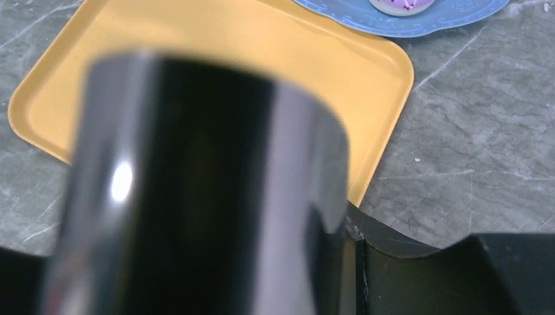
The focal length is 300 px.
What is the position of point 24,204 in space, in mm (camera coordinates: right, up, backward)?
(-214, -40, -254)

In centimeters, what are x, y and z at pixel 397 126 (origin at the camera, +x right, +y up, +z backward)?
(10.4, 2.7, -25.4)

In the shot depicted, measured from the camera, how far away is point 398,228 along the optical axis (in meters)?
0.234

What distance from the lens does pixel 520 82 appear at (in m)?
0.258

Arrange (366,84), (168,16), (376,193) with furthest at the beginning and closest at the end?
(168,16) > (366,84) > (376,193)

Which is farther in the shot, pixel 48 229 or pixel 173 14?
pixel 173 14

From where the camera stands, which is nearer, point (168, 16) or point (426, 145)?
point (426, 145)

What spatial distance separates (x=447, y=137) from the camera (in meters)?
0.249

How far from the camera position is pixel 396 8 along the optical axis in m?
0.256

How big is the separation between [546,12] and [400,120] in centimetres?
18.3

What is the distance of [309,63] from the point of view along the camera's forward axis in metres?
0.270

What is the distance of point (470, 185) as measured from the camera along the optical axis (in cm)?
23.9

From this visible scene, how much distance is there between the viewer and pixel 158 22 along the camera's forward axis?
290 millimetres

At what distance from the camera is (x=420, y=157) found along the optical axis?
247 millimetres

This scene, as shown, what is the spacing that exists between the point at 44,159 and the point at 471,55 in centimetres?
39.5

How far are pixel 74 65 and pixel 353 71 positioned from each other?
0.262 m

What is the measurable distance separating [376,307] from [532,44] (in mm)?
324

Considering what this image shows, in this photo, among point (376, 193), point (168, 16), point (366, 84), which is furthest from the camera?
point (168, 16)

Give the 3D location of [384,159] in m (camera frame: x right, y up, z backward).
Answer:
(0.090, -0.001, -0.248)

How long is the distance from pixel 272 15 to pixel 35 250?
29.0 cm

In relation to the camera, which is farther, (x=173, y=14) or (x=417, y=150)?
(x=173, y=14)

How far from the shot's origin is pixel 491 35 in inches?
10.62

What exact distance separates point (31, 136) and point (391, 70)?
32.7 cm
